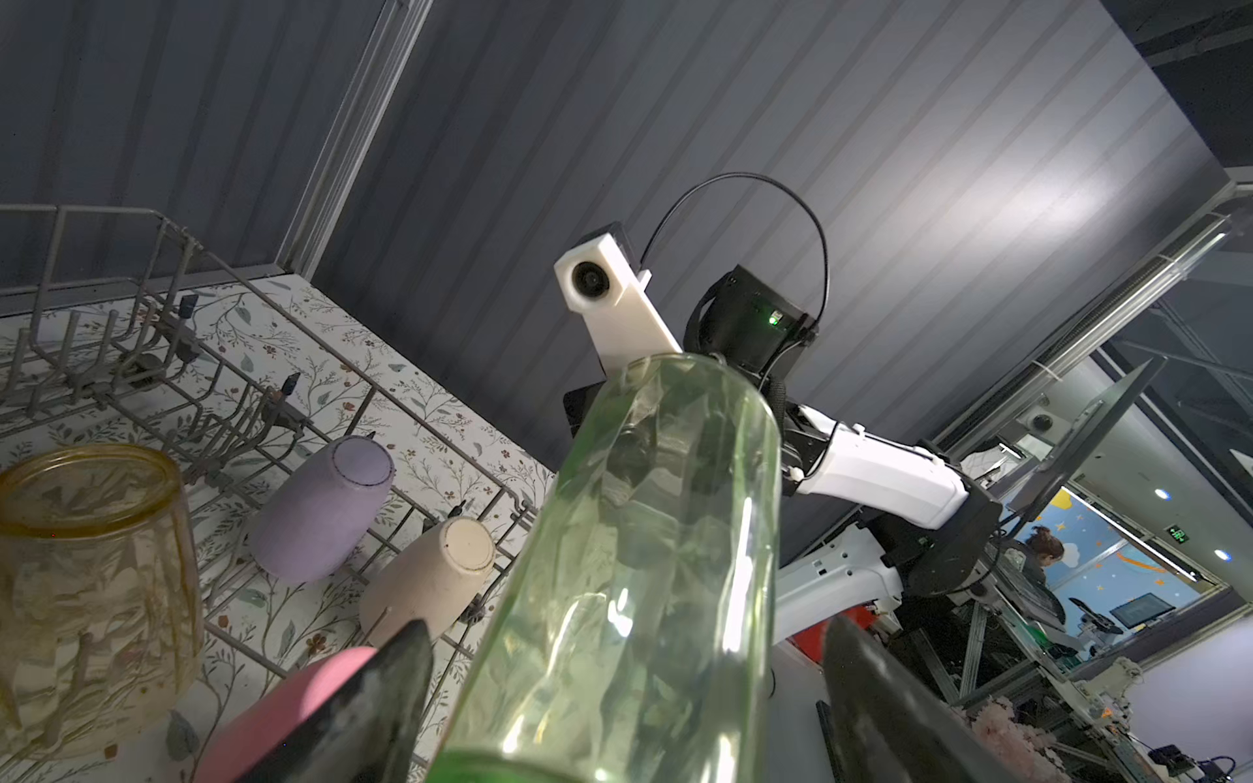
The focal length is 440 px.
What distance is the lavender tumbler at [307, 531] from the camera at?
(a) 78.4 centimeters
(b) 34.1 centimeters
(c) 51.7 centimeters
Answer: (b) 34.1 centimeters
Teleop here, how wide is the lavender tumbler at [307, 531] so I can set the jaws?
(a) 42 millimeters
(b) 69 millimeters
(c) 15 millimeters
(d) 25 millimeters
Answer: (b) 69 millimeters
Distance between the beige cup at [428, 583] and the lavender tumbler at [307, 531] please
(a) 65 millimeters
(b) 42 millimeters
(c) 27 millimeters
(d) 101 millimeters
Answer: (d) 101 millimeters
